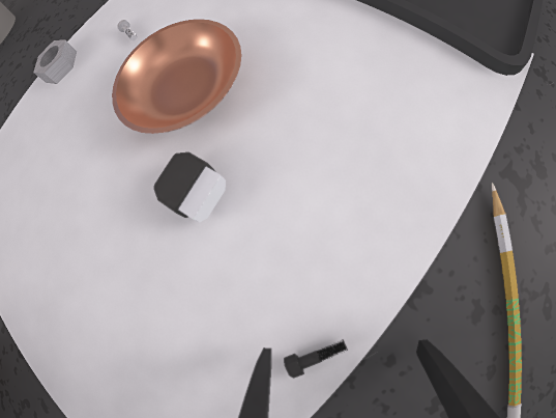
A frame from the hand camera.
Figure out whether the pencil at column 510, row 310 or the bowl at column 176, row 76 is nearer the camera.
Closer: the pencil
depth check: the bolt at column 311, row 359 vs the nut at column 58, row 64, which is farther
It would be the nut.
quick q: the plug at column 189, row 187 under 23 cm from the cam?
yes
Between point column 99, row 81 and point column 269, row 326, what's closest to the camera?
Pretty sure it's point column 269, row 326.
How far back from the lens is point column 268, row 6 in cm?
That's 18.3 cm.
